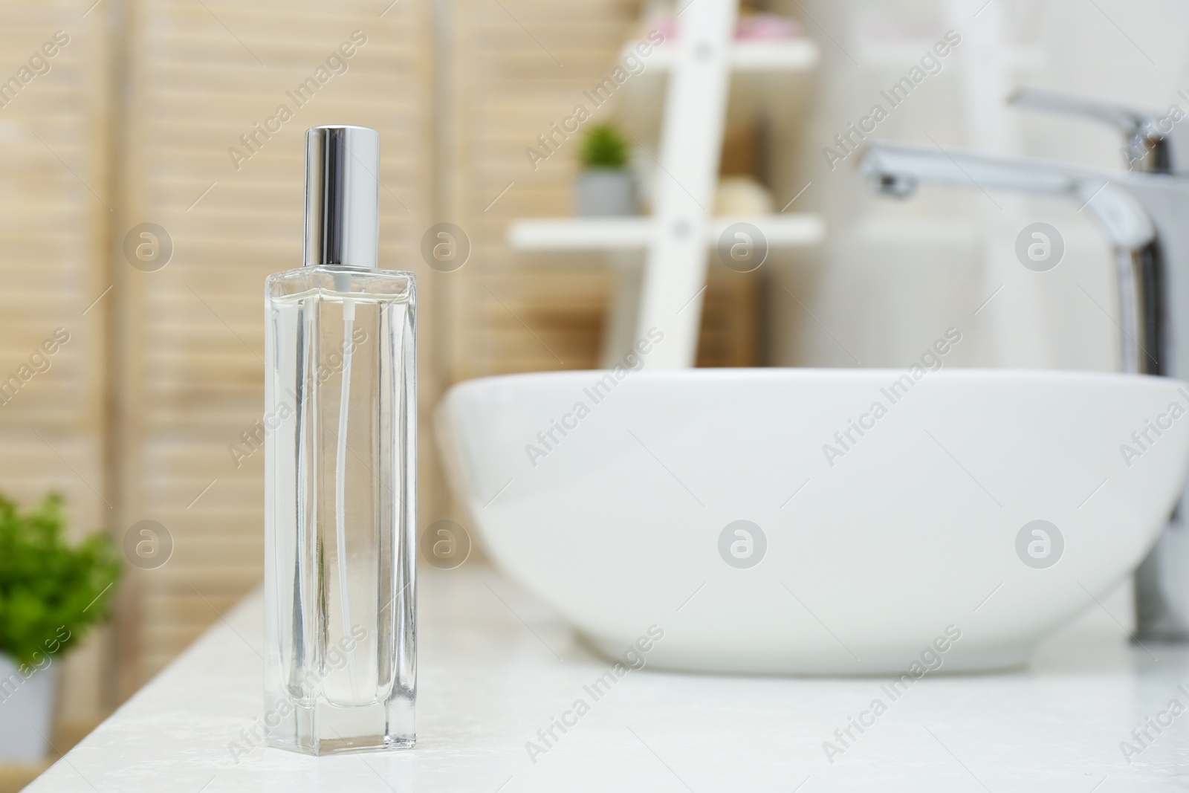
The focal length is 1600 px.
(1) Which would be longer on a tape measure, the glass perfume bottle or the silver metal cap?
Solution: Larger one: the glass perfume bottle.
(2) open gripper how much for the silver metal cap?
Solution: Roughly 2 cm.
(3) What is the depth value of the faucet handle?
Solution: That's 57 cm.
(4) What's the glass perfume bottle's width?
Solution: Best guess: 4 cm.
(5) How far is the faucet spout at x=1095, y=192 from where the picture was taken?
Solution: Maybe 56 cm.
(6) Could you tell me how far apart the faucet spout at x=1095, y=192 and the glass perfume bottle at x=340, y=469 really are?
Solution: ~29 cm
